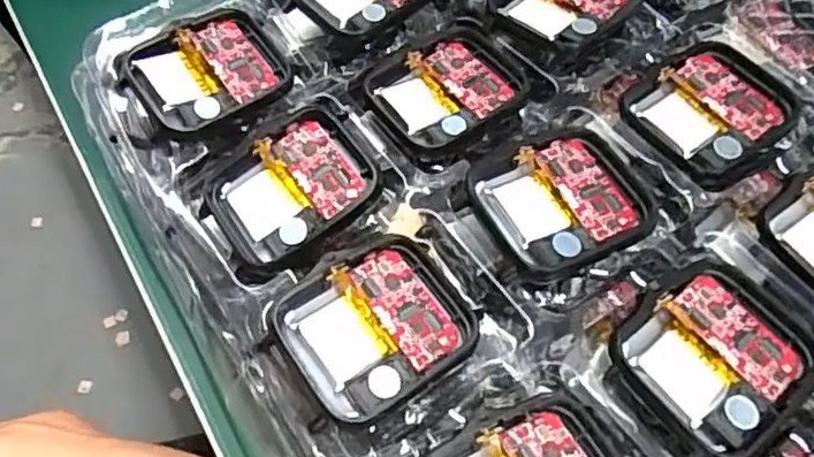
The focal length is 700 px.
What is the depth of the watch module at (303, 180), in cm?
19.2
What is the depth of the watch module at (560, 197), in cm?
18.3
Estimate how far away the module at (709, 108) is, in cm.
20.2
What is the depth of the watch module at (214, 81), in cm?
20.8
